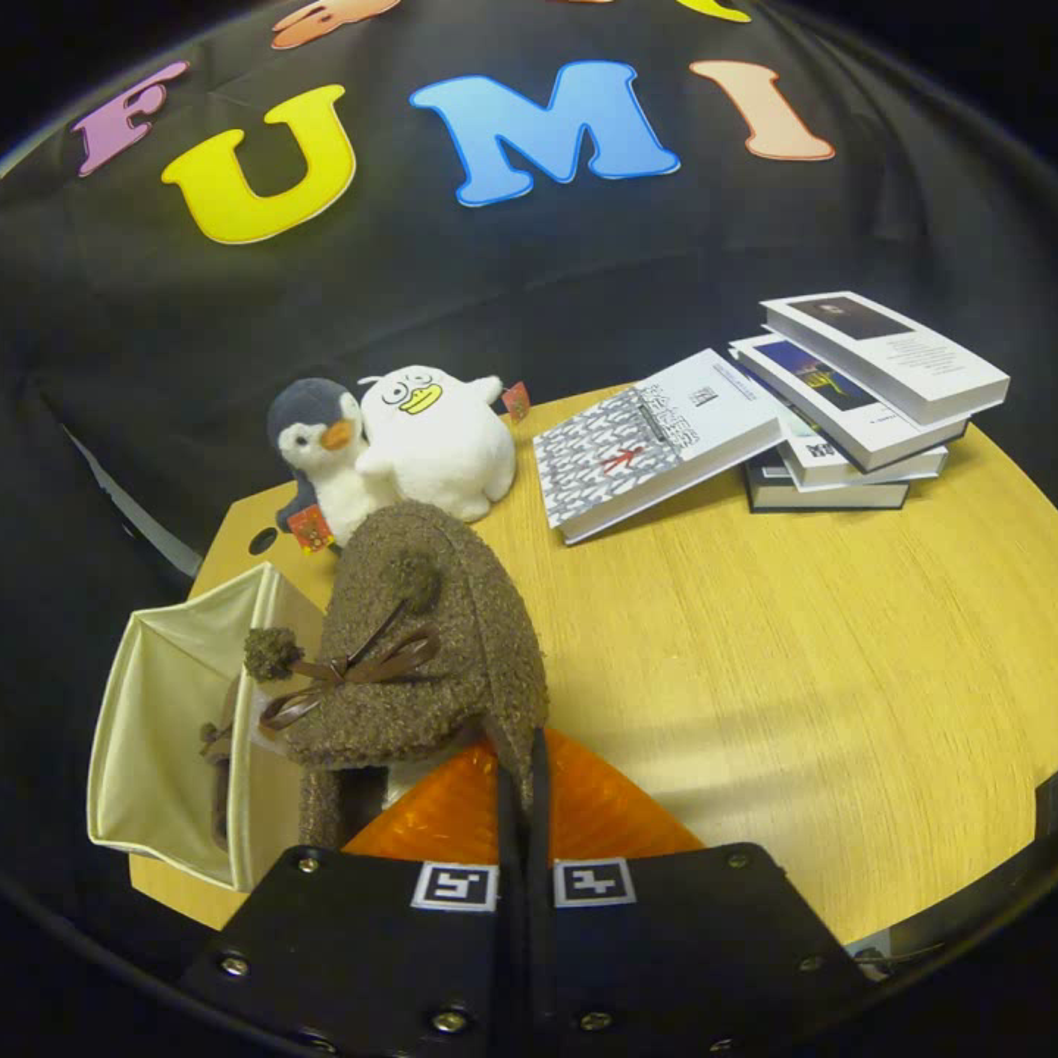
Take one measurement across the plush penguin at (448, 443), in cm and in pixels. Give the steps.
Real size ≈ 15.7 cm
Edges: (369, 440), (512, 447)
Size in pixels = sqrt((512 - 369)^2 + (447 - 440)^2) = 143 px
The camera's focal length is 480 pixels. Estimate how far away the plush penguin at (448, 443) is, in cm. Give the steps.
Distance = focal length * real size / size in pixels = 480 * 15.7 / 143 = 52.7 cm
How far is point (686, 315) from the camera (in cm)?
67.4
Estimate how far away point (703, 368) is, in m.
0.471
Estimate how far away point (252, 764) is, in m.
0.215
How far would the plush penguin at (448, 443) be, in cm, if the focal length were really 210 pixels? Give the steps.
Distance = focal length * real size / size in pixels = 210 * 15.7 / 143 = 23.1 cm
